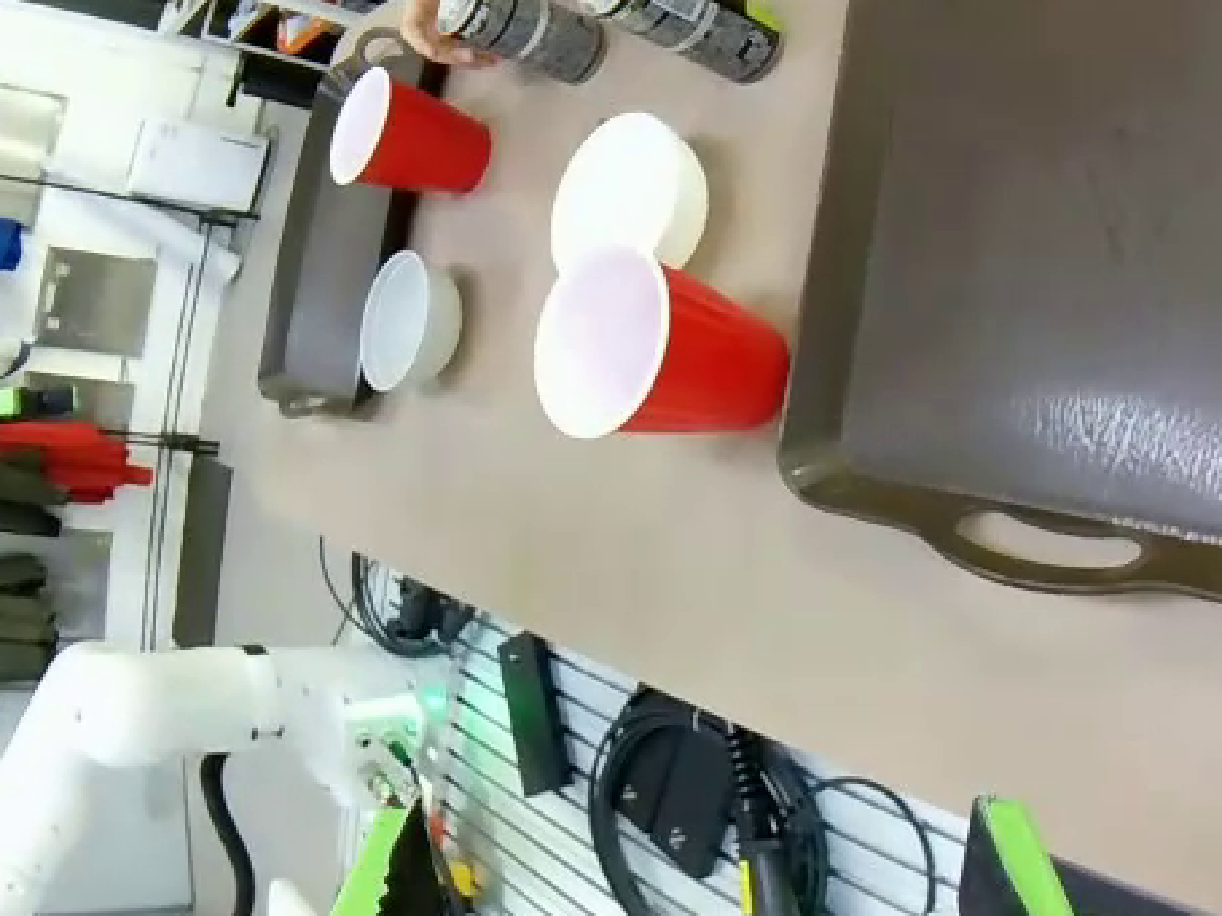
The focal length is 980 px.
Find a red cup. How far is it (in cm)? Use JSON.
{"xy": [723, 377], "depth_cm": 47.1}
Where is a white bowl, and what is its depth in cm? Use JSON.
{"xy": [409, 339], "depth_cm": 72.6}
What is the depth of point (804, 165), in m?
0.507
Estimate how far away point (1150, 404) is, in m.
0.365
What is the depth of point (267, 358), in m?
1.002
